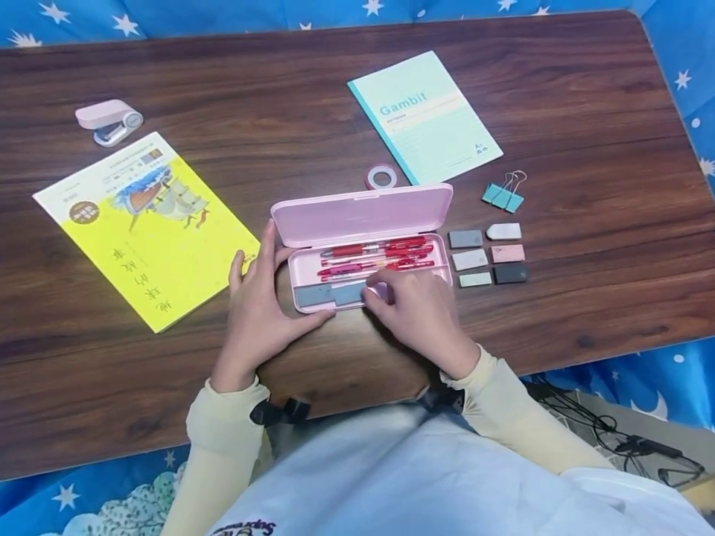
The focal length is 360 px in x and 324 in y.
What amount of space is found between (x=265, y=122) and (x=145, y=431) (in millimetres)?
458

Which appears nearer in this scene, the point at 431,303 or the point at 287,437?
the point at 431,303

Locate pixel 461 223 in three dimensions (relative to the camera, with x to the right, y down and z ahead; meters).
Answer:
(0.145, -0.069, 0.487)

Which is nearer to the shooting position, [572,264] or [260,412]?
[260,412]

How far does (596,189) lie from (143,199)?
62.0 cm

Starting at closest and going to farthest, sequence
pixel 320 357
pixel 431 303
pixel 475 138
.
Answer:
pixel 431 303
pixel 320 357
pixel 475 138

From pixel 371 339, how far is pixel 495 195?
10.87 inches

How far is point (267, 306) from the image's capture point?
0.397 m

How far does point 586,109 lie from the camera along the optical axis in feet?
1.730

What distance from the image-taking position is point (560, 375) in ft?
3.097

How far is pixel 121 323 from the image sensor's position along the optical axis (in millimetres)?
454

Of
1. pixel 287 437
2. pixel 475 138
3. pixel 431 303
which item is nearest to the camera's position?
pixel 431 303

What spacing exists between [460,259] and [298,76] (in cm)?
37.7

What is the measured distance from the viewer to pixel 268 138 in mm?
508

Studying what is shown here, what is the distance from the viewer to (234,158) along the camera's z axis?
1.637ft

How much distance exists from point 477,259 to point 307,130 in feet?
1.021

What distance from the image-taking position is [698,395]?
0.544 meters

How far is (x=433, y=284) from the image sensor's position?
0.373 metres

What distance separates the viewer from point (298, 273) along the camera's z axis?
454 mm

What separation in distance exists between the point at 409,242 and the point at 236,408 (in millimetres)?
290

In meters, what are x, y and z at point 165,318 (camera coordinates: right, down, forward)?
(-0.228, 0.067, 0.444)

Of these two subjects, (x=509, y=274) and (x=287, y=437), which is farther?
(x=287, y=437)

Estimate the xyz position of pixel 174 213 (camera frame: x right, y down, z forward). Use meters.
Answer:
(-0.230, -0.077, 0.469)
